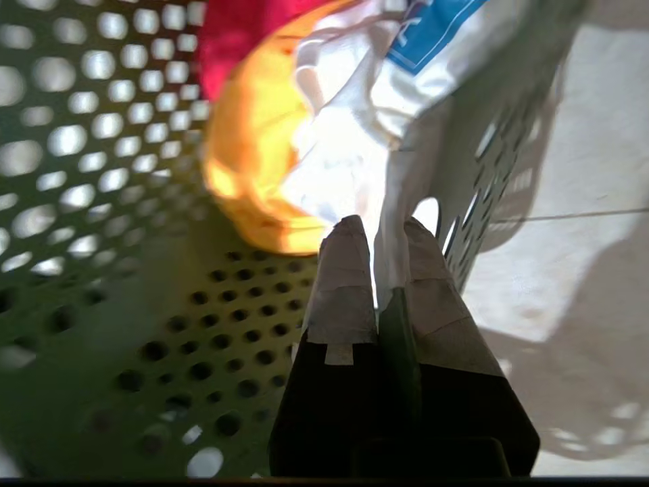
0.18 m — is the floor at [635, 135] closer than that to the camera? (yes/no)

No

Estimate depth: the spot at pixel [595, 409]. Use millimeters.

Approx. 463 mm

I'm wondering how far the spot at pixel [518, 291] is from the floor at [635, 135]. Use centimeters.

Approx. 18 cm

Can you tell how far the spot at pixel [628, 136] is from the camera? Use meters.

Approx. 0.33 m

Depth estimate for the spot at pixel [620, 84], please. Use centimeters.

Approx. 32 cm

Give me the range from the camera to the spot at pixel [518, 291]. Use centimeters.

Approx. 43 cm

